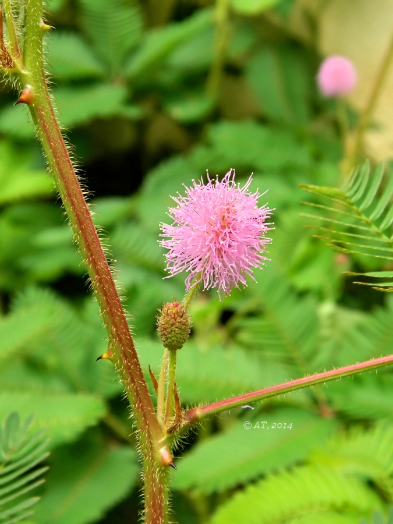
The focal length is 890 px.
distance from camera to the pink flower head at column 216, row 233?
A. 276 mm B. 573 mm C. 133 mm D. 1190 mm
C
Compute the depth of the hairy stem at column 162, row 386 in camera coordinates.
A. 619 mm B. 1329 mm C. 135 mm D. 289 mm
C
What distance is the thick green stem at column 94, row 269 from the camera at?
A. 61 mm B. 130 mm
B
